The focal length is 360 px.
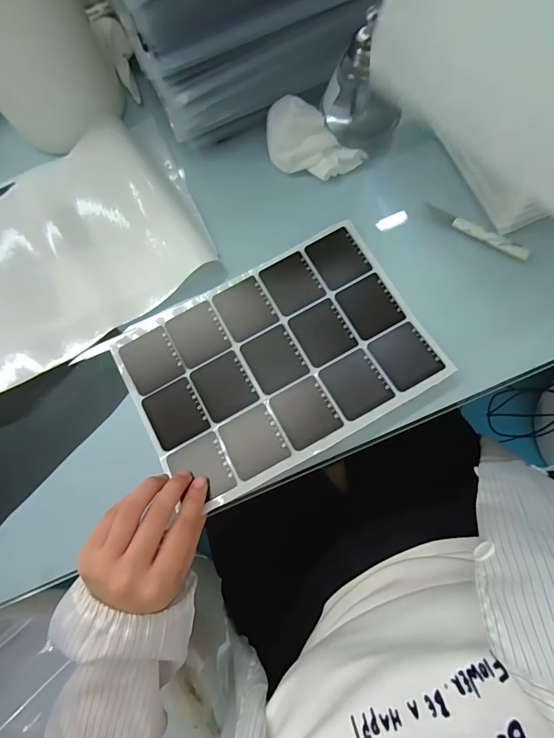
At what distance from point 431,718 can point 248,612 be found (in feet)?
1.130

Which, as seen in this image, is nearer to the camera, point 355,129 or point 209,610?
point 355,129

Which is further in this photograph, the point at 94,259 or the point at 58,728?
the point at 94,259

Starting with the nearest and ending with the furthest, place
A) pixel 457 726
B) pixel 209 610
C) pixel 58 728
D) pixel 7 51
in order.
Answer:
pixel 457 726
pixel 58 728
pixel 7 51
pixel 209 610

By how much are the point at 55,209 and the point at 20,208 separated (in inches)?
1.56

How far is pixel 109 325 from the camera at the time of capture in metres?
0.356

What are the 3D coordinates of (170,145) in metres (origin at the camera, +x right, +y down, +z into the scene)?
(-0.116, -0.245, 0.391)

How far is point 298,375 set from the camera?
33.6 centimetres

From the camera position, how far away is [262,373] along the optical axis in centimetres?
33.9

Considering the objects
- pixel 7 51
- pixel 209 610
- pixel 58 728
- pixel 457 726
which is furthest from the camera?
pixel 209 610

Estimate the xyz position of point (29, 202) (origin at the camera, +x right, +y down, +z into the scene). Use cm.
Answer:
(-26.7, -18.0, 38.5)

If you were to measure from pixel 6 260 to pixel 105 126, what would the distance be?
0.589ft

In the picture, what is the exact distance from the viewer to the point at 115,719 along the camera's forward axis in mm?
268

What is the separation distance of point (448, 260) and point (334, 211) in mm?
143

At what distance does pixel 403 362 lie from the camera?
0.327 m

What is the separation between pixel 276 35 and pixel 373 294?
9.92 inches

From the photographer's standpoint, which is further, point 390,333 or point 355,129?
point 355,129

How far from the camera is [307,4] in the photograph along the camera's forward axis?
315 millimetres

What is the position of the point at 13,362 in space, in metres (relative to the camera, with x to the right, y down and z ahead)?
(-0.249, -0.006, 0.338)

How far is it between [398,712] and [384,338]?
0.266 metres

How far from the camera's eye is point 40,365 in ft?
1.108

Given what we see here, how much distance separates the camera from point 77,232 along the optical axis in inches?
14.82

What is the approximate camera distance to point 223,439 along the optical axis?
0.324m
